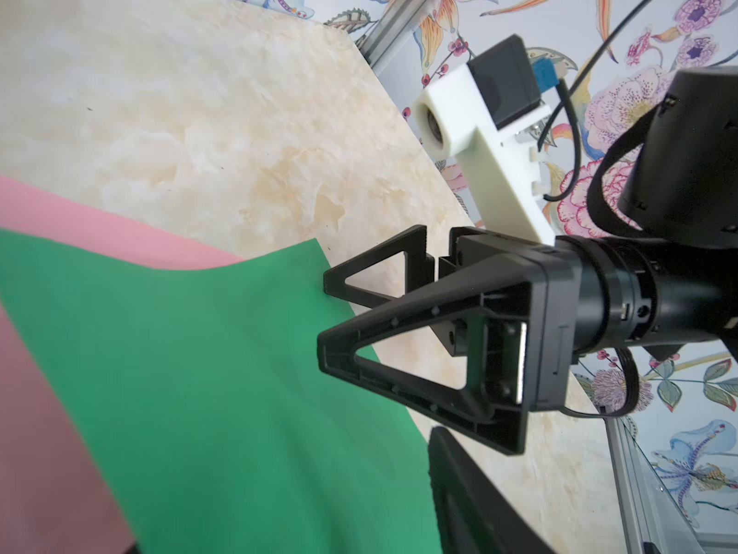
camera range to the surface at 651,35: 410 millimeters
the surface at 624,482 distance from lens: 496 millimeters
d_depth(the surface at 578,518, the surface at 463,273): 228 millimeters
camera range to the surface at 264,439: 147 millimeters
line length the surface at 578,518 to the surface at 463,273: 373 millimeters
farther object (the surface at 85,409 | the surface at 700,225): the surface at 700,225
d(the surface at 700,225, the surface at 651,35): 436 millimeters
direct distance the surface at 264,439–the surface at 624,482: 586 millimeters
